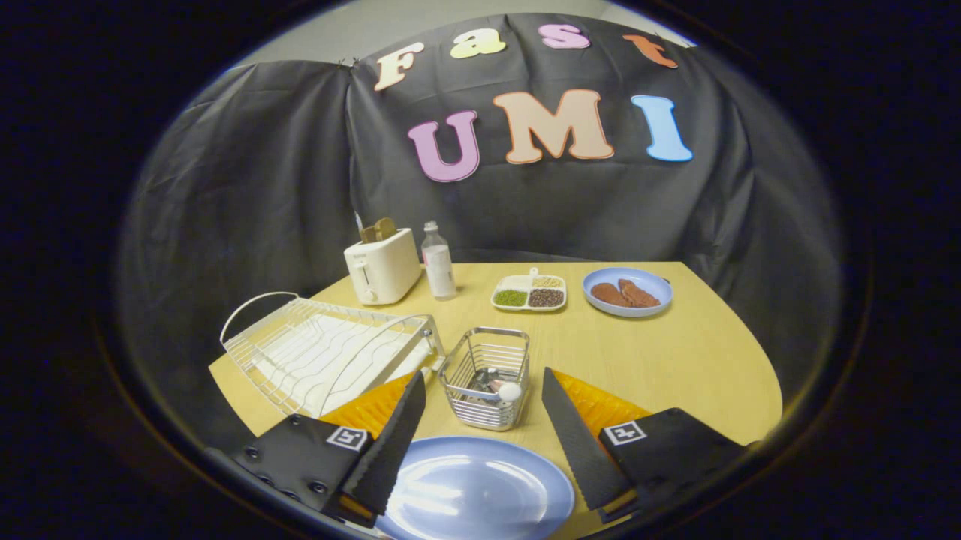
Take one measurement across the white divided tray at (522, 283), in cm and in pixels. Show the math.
Physical size ≈ 15.8 cm
Edges: (494, 289), (566, 289)
Apparent size = 566 - 494 = 72 px
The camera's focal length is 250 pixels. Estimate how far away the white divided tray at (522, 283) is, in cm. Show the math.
Depth = focal length * physical size / apparent size = 250 * 15.8 / 72 = 54.9 cm
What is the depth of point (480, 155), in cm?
74.0
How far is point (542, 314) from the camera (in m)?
0.448
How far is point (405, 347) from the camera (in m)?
0.285
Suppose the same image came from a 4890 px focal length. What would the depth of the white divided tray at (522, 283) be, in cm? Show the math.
Depth = focal length * physical size / apparent size = 4890 * 15.8 / 72 = 1073.1 cm
